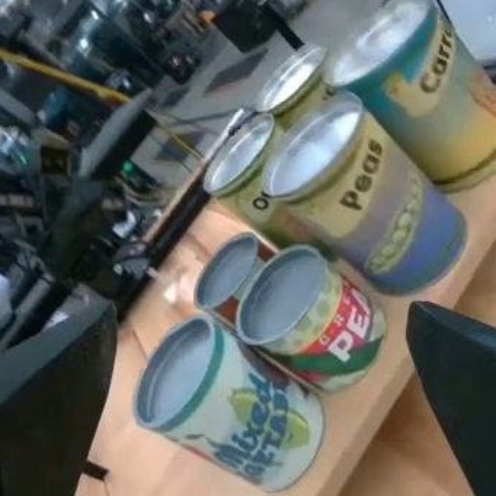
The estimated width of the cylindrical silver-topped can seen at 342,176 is 60 mm.
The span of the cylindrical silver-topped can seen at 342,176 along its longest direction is 115 mm.
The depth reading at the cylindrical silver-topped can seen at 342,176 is 227 mm.
